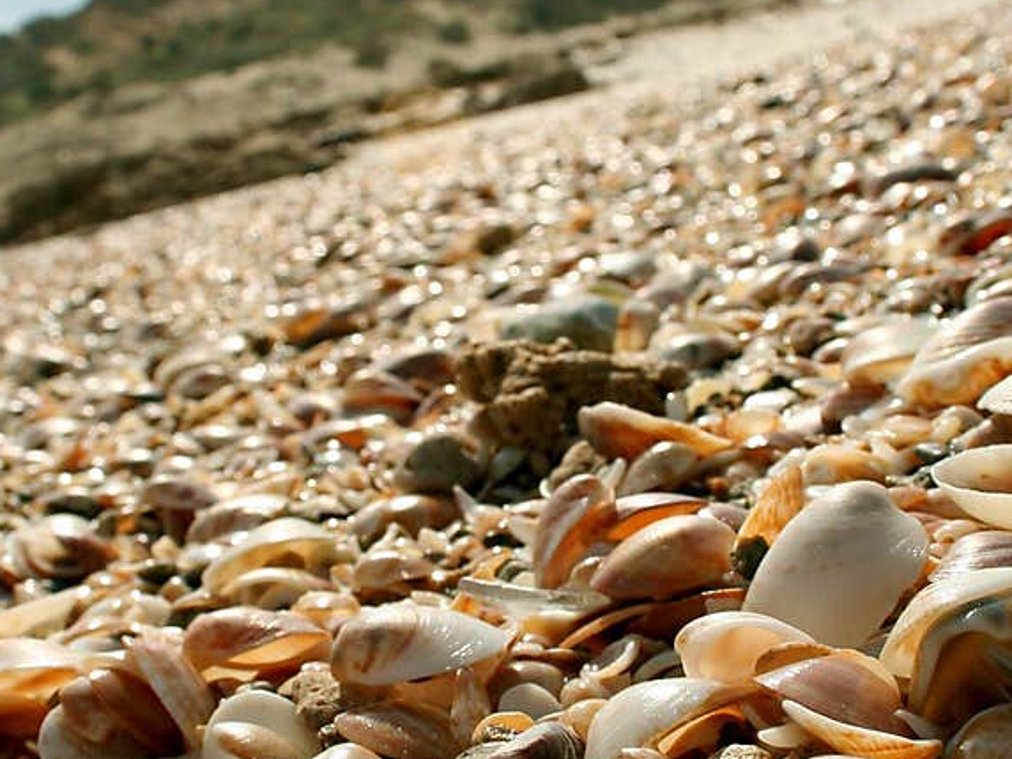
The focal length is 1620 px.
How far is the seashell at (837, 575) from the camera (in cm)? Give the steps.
Opposite edges: (884, 487), (771, 618)
True size ~ 2.0 cm
Size in the image = sqrt((884 - 771)**2 + (618 - 487)**2) = 173 px
Depth = focal length * true size / size in the image = 1620 * 2.0 / 173 = 18.7 cm
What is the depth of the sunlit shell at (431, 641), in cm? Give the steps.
Opposite edges: (329, 666), (507, 633)
True size ~ 2.2 cm
Size in the image = sqrt((507 - 329)**2 + (666 - 633)**2) = 181 px
Depth = focal length * true size / size in the image = 1620 * 2.2 / 181 = 19.7 cm
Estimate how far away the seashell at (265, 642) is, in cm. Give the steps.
Opposite edges: (182, 639), (328, 644)
True size ~ 2.0 cm
Size in the image = sqrt((328 - 182)**2 + (644 - 639)**2) = 146 px
Depth = focal length * true size / size in the image = 1620 * 2.0 / 146 = 22.2 cm
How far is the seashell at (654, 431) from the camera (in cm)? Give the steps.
Opposite edges: (580, 411), (733, 452)
True size ~ 2.7 cm
Size in the image = sqrt((733 - 580)**2 + (452 - 411)**2) = 158 px
Depth = focal length * true size / size in the image = 1620 * 2.7 / 158 = 27.7 cm
